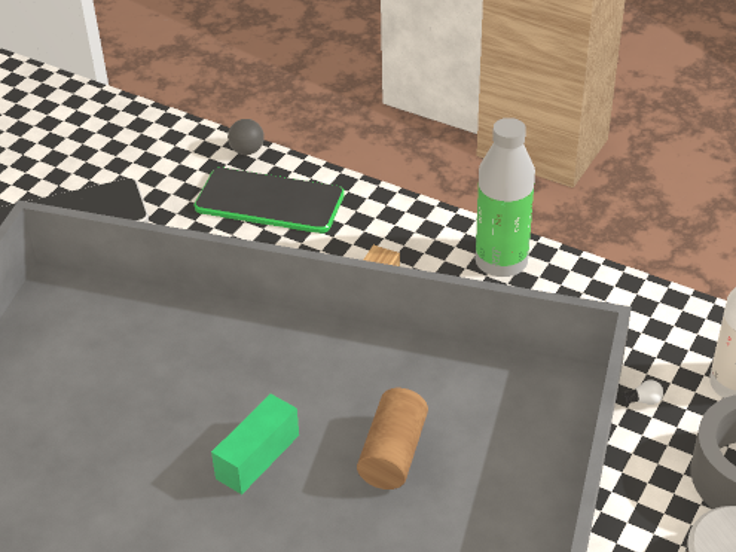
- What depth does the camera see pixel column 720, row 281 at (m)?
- 2.58 metres.
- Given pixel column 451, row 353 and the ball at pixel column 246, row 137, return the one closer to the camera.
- Pixel column 451, row 353.
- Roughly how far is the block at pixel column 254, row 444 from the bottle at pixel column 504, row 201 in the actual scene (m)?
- 0.33 metres.
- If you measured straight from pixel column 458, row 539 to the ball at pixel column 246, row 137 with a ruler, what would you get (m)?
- 0.55 metres.
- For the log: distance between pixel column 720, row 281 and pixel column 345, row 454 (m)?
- 1.57 metres.
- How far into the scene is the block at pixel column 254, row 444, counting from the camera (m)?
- 1.15 metres.
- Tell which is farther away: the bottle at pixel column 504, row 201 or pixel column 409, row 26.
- Pixel column 409, row 26.
